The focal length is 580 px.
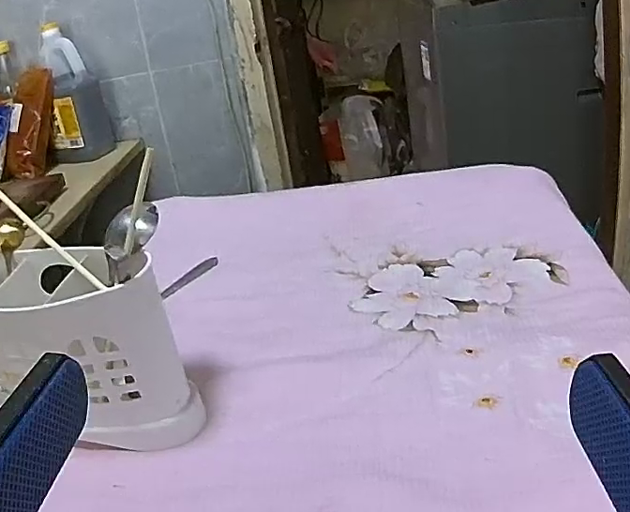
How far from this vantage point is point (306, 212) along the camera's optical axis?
0.642m

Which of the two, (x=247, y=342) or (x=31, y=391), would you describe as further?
(x=247, y=342)

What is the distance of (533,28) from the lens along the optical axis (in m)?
1.206

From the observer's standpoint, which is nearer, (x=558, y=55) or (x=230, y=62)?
(x=230, y=62)

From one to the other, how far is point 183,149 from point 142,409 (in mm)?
742

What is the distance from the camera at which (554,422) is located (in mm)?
329

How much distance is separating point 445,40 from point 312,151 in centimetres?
68.6

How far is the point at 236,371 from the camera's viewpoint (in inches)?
17.07

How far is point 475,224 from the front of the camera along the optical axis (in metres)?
0.566

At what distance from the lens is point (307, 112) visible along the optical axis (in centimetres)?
176.7

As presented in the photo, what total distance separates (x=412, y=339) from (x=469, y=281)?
93 mm

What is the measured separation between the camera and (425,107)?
4.933 ft

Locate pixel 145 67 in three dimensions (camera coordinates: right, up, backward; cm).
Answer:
(-30.3, 32.8, -95.5)

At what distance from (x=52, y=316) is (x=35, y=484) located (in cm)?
25.0

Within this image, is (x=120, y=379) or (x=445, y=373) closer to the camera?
(x=120, y=379)

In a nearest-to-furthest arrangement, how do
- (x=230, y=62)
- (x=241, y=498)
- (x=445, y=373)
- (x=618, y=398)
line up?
(x=618, y=398), (x=241, y=498), (x=445, y=373), (x=230, y=62)

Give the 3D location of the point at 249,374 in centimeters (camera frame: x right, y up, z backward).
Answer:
(-4.9, -9.0, -42.9)

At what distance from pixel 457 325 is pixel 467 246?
0.126 meters

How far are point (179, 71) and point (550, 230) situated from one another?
0.702 meters

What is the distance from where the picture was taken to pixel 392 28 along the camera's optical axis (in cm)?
202.3

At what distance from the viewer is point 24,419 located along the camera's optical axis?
9.0 cm

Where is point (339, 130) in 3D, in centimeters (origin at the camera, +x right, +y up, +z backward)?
(8.2, 41.3, -188.2)

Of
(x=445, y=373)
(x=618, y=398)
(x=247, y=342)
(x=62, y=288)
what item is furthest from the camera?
(x=247, y=342)
